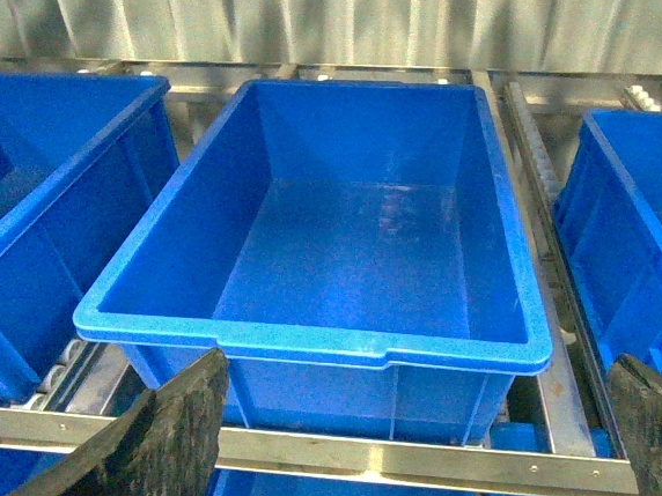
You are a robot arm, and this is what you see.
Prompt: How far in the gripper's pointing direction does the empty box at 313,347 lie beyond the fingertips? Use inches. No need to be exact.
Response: Approximately 6in

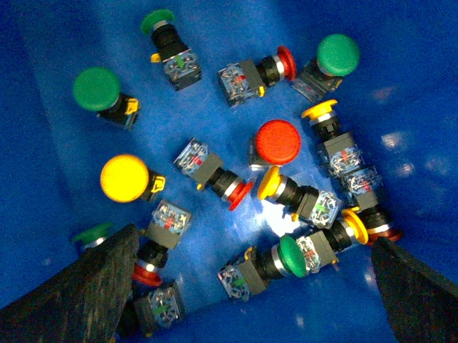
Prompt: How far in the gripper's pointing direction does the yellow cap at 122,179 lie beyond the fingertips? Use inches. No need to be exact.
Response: Approximately 5in

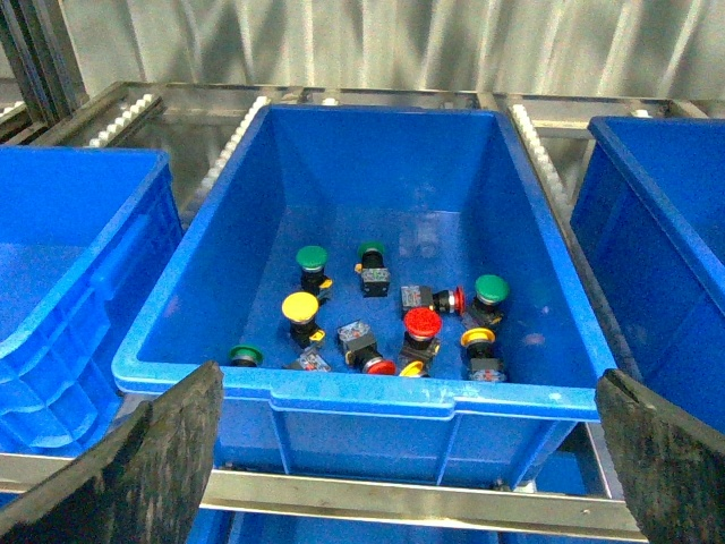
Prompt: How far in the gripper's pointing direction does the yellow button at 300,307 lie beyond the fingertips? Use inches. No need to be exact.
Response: Approximately 14in

